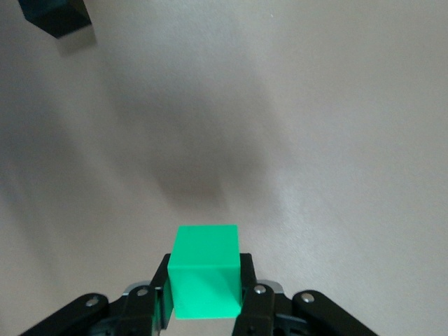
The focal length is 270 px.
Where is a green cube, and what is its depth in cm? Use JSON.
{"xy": [205, 269], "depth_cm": 12.5}
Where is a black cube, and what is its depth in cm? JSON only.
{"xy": [59, 17], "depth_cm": 21.8}
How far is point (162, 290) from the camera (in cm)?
12.3
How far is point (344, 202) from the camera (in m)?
0.23
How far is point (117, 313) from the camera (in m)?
0.11
